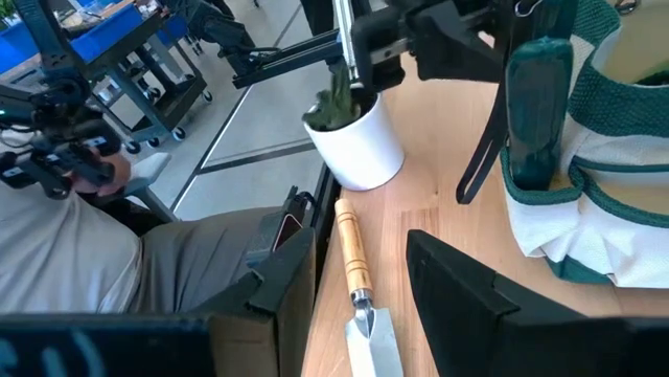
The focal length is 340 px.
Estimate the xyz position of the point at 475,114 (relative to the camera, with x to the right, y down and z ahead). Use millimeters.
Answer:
(141, -71, 335)

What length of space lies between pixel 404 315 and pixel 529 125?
15.6 centimetres

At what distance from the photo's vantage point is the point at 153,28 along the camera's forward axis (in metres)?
2.756

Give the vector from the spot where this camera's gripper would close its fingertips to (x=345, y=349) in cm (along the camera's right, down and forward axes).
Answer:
(-0.2, 9.1, 11.7)

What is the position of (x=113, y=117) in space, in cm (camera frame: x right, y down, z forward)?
(-185.0, -57.3, 283.6)

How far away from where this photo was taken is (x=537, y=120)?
0.361ft

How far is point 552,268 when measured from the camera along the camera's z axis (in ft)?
0.648

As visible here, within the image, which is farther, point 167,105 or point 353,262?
point 167,105

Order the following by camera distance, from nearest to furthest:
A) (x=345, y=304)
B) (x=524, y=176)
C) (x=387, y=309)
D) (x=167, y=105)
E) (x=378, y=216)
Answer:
(x=524, y=176) → (x=387, y=309) → (x=345, y=304) → (x=378, y=216) → (x=167, y=105)

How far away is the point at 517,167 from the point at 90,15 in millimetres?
3430

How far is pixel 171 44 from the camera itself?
10.850 feet

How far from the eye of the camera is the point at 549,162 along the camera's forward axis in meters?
0.127

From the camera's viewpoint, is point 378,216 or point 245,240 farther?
point 245,240

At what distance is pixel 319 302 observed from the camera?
0.261 metres

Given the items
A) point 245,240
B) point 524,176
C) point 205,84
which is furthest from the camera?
point 205,84

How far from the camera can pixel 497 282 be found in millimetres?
71

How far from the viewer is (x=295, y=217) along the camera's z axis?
0.283m

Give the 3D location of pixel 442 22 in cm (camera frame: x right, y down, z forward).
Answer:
(7.9, -11.7, 24.2)

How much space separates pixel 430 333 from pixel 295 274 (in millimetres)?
42

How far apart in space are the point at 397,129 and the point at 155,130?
2.908m

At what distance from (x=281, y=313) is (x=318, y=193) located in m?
0.282

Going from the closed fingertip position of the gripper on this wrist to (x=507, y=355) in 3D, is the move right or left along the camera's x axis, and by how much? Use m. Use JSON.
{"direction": "right", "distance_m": 0.019}

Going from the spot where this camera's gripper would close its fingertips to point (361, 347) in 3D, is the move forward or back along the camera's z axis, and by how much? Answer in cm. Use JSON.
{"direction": "forward", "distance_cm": 10.5}

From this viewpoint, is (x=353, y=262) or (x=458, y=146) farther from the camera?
(x=458, y=146)

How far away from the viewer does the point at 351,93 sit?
0.299 meters

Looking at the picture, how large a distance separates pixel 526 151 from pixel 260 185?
1858 mm

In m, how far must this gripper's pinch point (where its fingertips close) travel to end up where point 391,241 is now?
0.168
